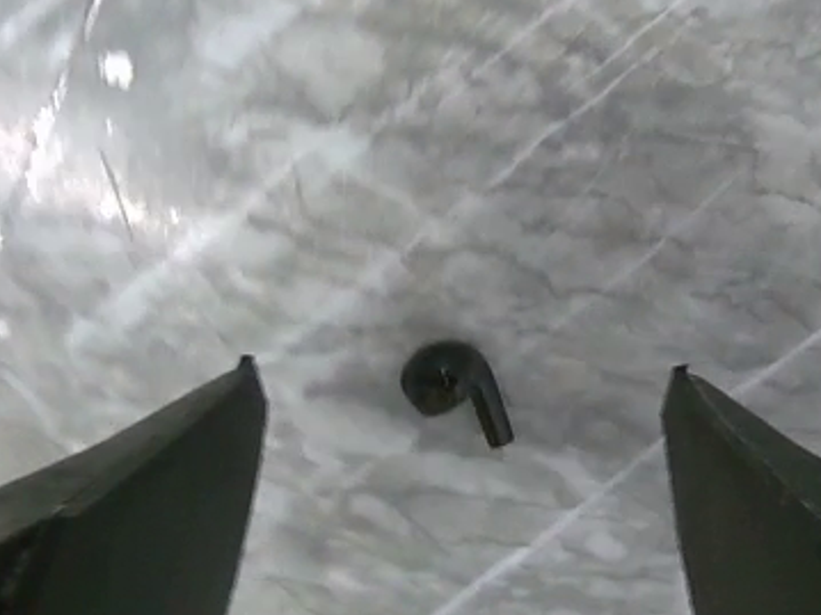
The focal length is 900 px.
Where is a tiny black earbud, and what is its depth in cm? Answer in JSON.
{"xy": [447, 373], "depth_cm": 20.0}
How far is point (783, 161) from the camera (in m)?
0.193
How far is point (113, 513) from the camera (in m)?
0.095
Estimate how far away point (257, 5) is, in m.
0.176
